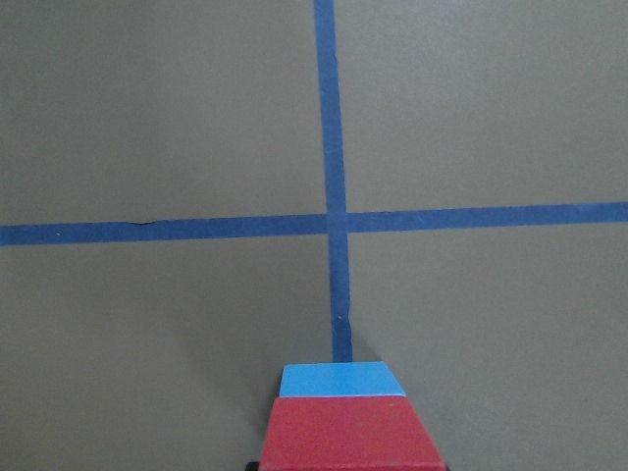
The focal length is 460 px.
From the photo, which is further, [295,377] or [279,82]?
[279,82]

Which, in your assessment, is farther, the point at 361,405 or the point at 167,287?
the point at 167,287

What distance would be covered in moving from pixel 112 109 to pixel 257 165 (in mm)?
77

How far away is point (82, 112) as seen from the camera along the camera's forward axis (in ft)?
0.73

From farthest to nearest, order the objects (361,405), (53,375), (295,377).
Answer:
1. (53,375)
2. (295,377)
3. (361,405)

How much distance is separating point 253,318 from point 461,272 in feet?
0.35

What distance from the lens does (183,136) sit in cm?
22.5

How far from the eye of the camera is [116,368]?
223 millimetres

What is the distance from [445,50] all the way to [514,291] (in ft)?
0.41

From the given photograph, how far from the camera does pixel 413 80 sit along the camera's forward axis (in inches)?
8.99

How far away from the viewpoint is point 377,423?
151mm

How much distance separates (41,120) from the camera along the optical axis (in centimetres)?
22.3

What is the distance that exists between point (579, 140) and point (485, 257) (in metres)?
0.08

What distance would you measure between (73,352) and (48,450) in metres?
0.05

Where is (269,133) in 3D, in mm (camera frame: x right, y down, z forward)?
(-22, -51, 226)

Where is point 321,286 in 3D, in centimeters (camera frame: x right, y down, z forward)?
(0.4, 2.4, 22.6)

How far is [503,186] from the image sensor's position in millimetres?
229

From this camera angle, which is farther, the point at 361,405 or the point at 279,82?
the point at 279,82

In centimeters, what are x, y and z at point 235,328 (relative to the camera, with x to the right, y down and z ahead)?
(-3.9, 4.5, 22.5)

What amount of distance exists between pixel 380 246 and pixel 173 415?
0.432ft

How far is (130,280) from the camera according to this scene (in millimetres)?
224

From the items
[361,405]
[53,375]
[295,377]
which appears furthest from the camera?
[53,375]

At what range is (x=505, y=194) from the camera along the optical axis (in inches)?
9.01
